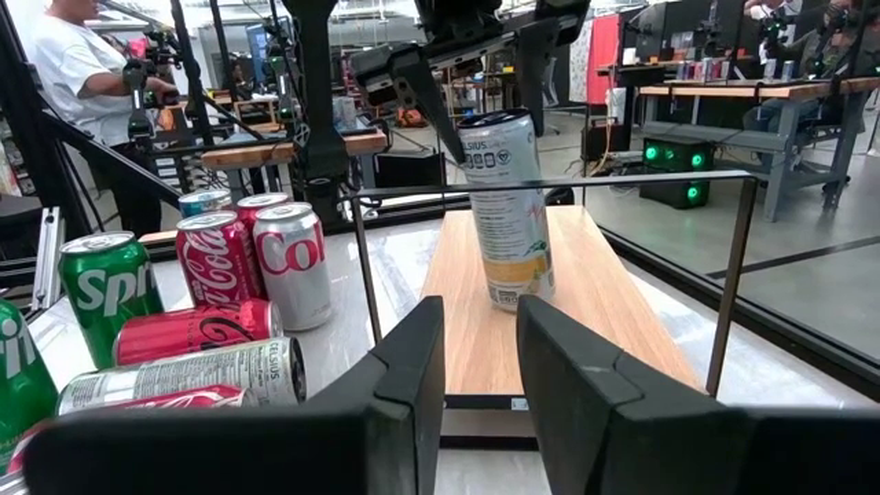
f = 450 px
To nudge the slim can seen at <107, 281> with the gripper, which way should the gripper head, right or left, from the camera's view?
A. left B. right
A.
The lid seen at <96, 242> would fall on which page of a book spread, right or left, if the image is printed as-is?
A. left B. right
A.
